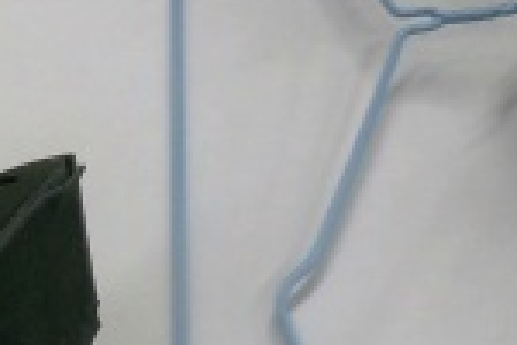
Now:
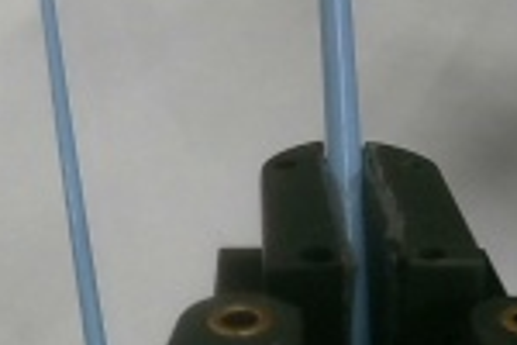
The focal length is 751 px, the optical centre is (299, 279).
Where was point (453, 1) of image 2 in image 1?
out of view
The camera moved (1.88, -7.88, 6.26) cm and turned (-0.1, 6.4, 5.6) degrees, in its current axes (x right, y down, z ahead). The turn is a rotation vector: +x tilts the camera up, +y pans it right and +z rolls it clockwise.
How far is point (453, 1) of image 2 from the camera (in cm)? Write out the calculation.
In image 1: out of view, so can't triangulate
Depth ≈ 41.6 cm
